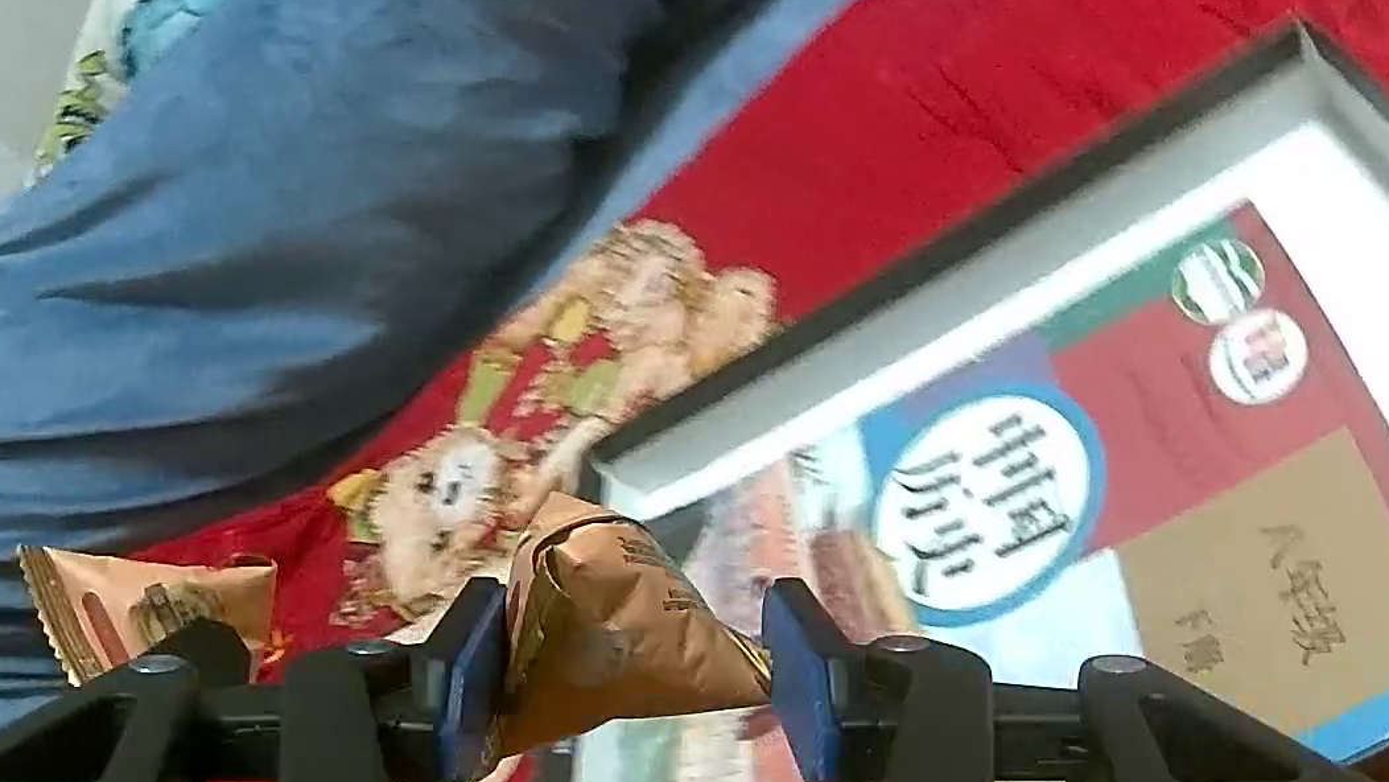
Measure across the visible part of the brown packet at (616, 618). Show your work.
Actual size ≈ 3.1 cm
Endpoints: (593, 506), (636, 716)
Size in pixels = √((636 − 593)² + (716 − 506)²) = 214 px
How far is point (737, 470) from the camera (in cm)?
37.0
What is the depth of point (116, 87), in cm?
102.9
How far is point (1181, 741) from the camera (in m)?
0.073
